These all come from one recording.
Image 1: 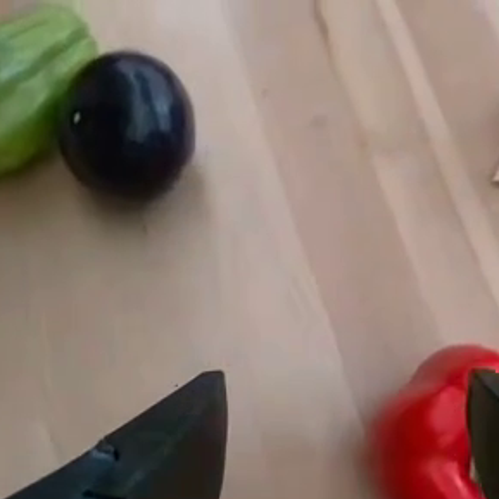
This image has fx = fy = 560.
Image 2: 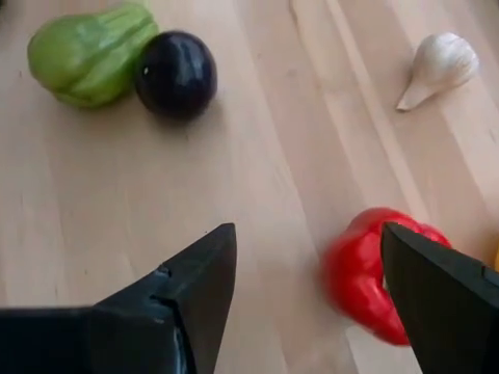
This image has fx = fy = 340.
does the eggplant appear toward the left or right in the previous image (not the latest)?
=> left
